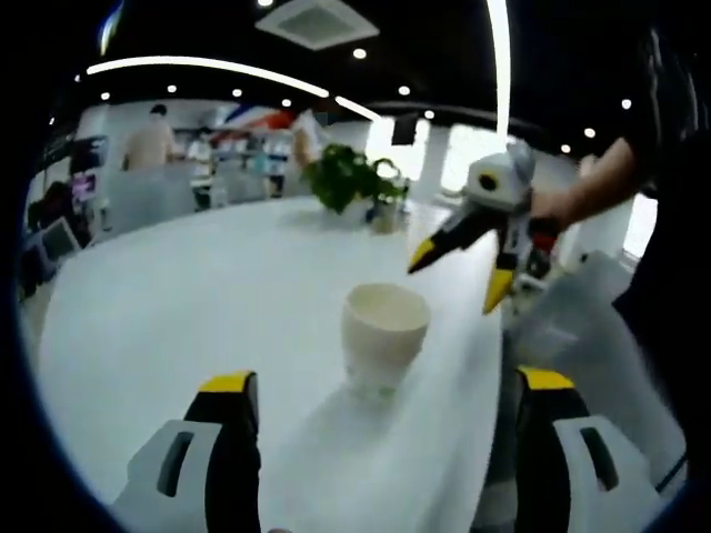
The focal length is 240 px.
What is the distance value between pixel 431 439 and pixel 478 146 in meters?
5.43

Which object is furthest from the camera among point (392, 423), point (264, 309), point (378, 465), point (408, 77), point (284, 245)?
point (408, 77)

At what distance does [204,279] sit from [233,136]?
5.28 metres

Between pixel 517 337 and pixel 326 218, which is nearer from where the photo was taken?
pixel 517 337

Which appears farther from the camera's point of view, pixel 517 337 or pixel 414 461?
pixel 517 337

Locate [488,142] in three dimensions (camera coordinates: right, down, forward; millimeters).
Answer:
(2337, -2820, 4153)

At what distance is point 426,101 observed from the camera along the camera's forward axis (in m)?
3.97

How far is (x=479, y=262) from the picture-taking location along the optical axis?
2.385 feet

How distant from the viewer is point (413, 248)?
745 millimetres

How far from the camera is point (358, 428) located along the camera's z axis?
193 mm

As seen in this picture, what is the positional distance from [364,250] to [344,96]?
5382mm

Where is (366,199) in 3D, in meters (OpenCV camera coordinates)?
(-0.050, -0.267, 0.824)

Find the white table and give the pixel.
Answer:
[167,301]

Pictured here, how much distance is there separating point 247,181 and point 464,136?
14.562 ft

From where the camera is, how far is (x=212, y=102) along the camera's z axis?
9.732 feet

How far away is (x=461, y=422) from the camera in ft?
0.69

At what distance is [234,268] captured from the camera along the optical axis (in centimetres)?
43.6

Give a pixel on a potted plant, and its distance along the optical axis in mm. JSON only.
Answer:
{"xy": [356, 179], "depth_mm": 738}

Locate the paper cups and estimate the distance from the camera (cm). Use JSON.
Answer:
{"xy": [383, 333], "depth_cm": 16.4}

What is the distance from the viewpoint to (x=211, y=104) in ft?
9.75
